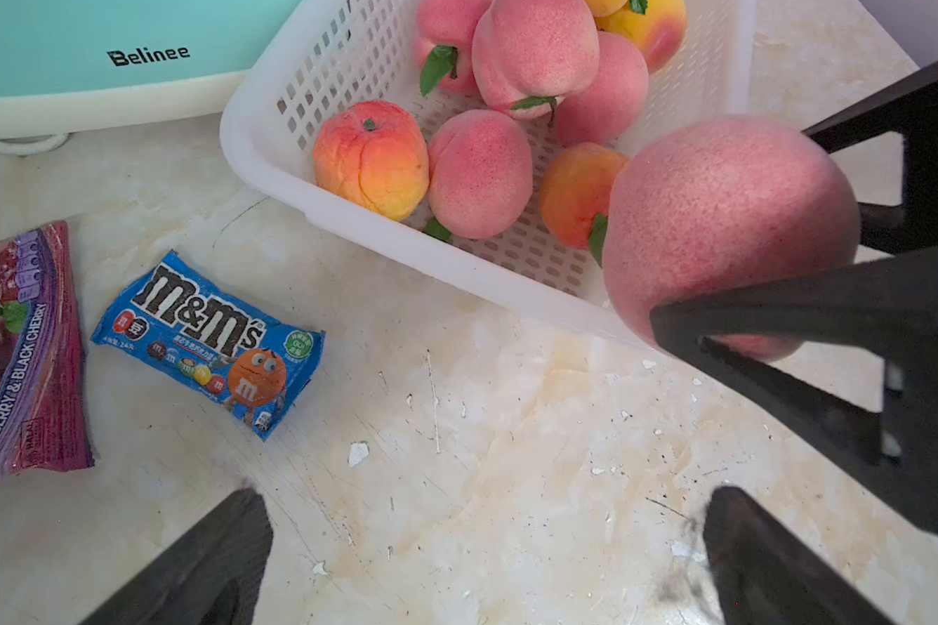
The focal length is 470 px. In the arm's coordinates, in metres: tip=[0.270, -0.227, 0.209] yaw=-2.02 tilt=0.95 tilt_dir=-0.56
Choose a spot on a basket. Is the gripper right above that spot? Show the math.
Basket: pixel (269, 137)
Going straight down, the gripper lands at: (428, 514)
Gap right in the picture ≈ -0.096 m
Gap up in the picture ≈ 0.164 m
Picture right, in the arm's axes = (cos(yaw), sin(yaw)) = (cos(-2.02), sin(-2.02)) = (-0.434, -0.901)
Picture up, in the arm's axes = (-sin(yaw), cos(yaw)) = (0.901, -0.434)
Move = gap right * picture right + gap up * picture up = -0.096 * (-0.434, -0.901) + 0.164 * (0.901, -0.434) = (0.189, 0.015) m
New position = tip + move = (0.270, -0.227) + (0.189, 0.015) = (0.459, -0.212) m
Length of the move = sqrt(0.189^2 + 0.015^2) = 0.190 m
Lined up (within 0.02 m)? 0.190 >= 0.02, so no
